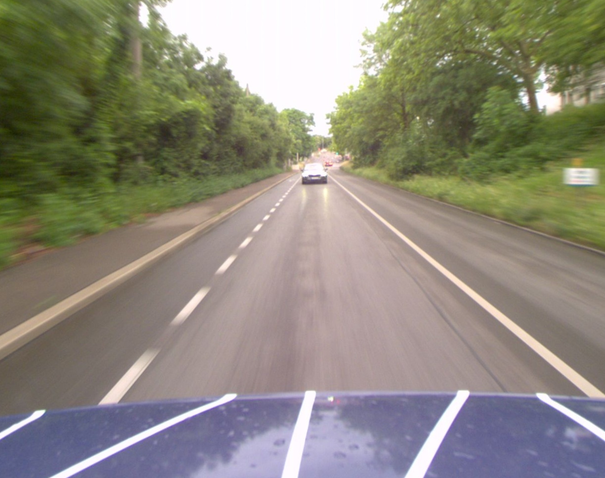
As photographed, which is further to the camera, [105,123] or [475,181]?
[475,181]

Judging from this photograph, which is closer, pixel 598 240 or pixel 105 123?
pixel 598 240

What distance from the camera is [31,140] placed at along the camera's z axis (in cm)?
871

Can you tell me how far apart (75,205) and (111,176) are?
2837 mm

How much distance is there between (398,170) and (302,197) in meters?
9.63

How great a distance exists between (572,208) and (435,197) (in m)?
8.63

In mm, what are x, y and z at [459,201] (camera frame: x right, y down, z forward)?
(5649, -1391, 16150)

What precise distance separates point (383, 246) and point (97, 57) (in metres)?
9.66

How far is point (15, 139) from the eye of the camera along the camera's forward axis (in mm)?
8641

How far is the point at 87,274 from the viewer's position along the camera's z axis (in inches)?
266

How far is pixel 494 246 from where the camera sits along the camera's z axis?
9.46 m

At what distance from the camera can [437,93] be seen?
22730mm

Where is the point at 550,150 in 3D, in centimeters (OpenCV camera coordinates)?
(836, -300, 1478)

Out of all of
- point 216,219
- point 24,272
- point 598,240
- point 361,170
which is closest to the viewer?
point 24,272

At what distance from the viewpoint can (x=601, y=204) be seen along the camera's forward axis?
10834 mm

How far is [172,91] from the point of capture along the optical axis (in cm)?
1628

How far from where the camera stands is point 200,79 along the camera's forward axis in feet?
62.1

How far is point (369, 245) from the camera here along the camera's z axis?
8.92 meters

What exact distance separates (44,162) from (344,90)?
5514 centimetres

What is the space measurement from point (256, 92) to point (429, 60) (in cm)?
2112

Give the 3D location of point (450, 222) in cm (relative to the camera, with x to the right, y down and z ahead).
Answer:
(416, -50, 1275)

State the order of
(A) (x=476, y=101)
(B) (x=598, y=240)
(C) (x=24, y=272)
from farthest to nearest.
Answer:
1. (A) (x=476, y=101)
2. (B) (x=598, y=240)
3. (C) (x=24, y=272)

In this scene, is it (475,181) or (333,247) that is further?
(475,181)
